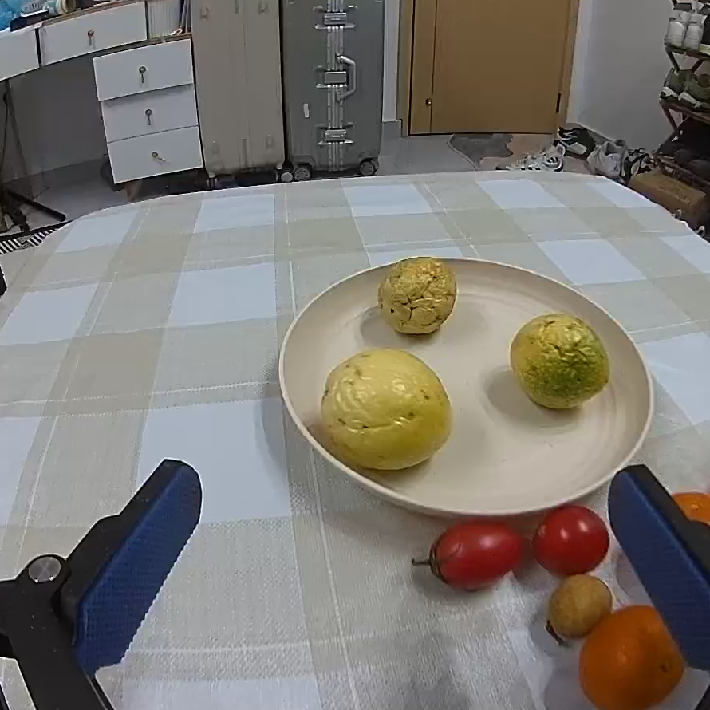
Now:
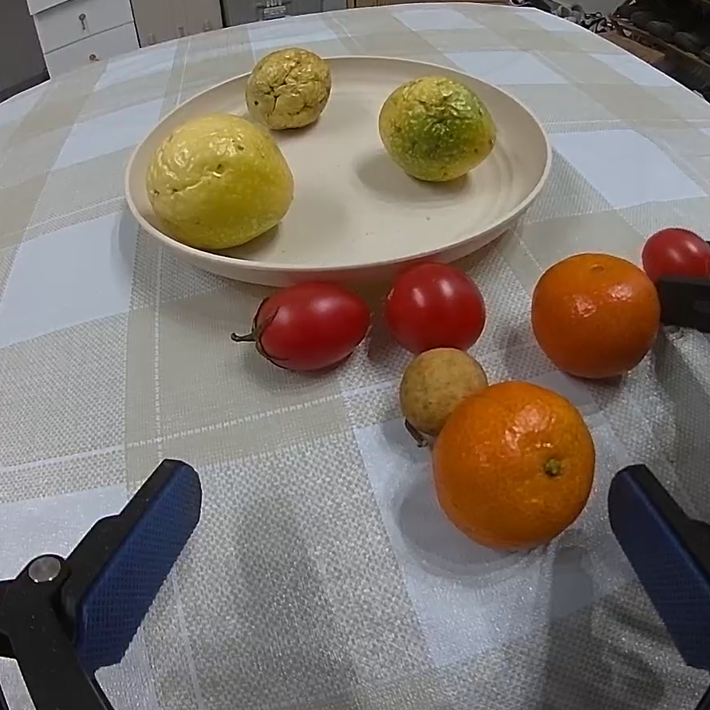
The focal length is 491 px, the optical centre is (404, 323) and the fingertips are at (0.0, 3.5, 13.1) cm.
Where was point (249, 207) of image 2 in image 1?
[424, 444]
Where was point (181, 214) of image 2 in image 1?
[367, 448]
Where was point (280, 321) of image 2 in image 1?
[457, 554]
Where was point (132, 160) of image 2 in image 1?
[281, 355]
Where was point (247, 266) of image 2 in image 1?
[425, 503]
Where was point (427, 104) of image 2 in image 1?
[561, 350]
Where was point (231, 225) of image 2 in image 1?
[405, 457]
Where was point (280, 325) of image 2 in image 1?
[456, 558]
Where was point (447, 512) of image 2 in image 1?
[590, 698]
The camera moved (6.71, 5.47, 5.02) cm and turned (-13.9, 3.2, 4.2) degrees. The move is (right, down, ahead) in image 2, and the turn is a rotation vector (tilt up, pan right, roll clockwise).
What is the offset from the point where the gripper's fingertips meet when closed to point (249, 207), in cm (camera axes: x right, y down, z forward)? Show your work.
Same point in image 1: (424, 444)
Lens distortion: small
Without the rotation = (424, 444) rotated by (13.9, -3.2, -4.2) degrees = (401, 322)
Shift in x = 401 - 249 = 152 px
Pixels from centre = 401 - 404 = -3 px
Depth = (focal length * move right - pixels from centre * move ahead) / shift = (491 * 6.71 - (-3) * 5.02) / 152 = (3294.61 - (-15.06)) / 152 = 3309.67 / 152 = 21.8 cm
Right of the camera ~ -7.3 cm
Down from the camera ~ -5.5 cm
Offset = (right, down, depth) - fingertips = (-7.3, -5.5, 21.8) - (0.0, 3.5, 13.1) = (-7.3, -9.0, 8.7) cm
Would the fingertips close on that exact spot? no
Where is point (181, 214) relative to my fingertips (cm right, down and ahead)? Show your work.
Same point in image 1: (367, 448)
Lens distortion: too large to triangulate
Depth ~ 20.3 cm
Right of the camera ~ -10.1 cm
Down from the camera ~ -4.9 cm
Offset = (right, down, depth) - fingertips = (-10.1, -4.9, 20.3) - (0.0, 3.5, 13.1) = (-10.1, -8.4, 7.2) cm
Would the fingertips close on that exact spot? no
